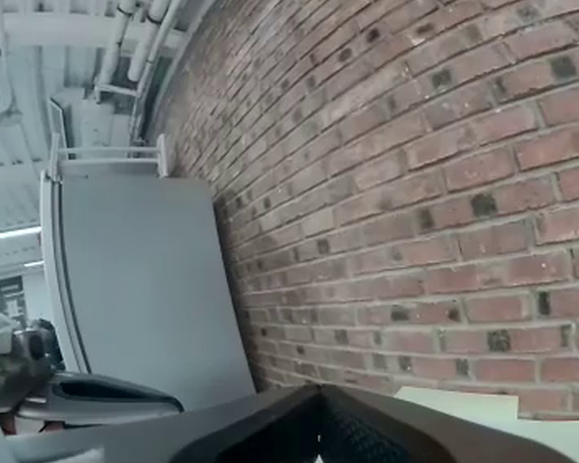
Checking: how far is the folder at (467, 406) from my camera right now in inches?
12.7 inches
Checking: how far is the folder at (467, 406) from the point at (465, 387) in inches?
1.6 inches
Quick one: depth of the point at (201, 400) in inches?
26.9 inches
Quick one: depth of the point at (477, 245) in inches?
13.4 inches
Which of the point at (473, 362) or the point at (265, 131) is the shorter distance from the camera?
The point at (473, 362)
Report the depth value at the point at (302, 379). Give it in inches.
27.9 inches
